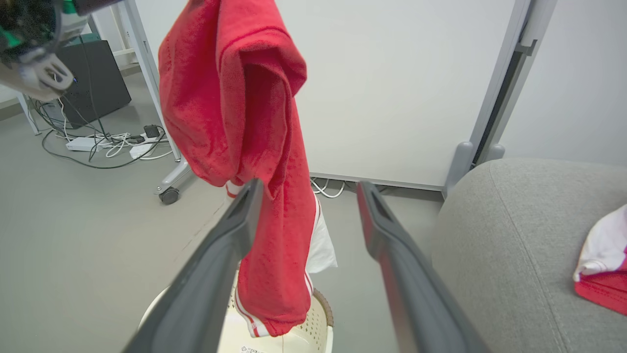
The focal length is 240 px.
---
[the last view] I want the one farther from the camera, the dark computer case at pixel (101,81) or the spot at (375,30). The dark computer case at pixel (101,81)
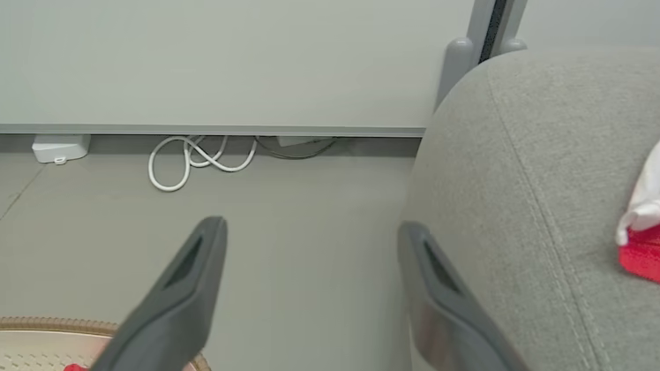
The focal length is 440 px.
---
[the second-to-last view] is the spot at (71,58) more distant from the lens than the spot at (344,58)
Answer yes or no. Yes
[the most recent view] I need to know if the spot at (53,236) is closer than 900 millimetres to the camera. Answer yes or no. Yes
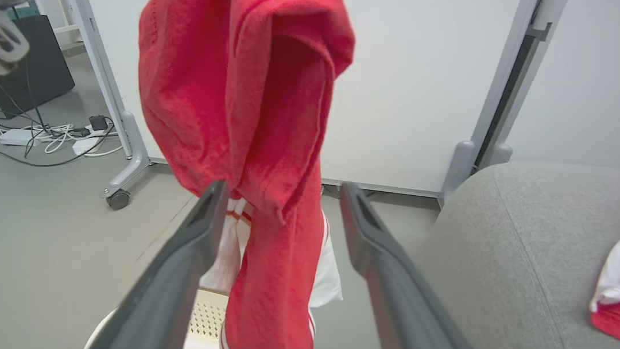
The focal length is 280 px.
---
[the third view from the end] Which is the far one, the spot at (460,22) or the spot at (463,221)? The spot at (460,22)
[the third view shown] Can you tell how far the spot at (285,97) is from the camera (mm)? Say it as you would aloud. One hundred four millimetres
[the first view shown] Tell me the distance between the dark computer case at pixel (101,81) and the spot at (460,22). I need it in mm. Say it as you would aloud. Two thousand sixty-two millimetres
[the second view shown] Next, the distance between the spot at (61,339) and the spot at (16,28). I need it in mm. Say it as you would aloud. Five hundred seventeen millimetres
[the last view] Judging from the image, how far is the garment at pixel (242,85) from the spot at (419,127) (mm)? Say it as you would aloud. Six hundred sixty-five millimetres
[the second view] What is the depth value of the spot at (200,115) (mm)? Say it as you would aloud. Seven hundred forty-three millimetres
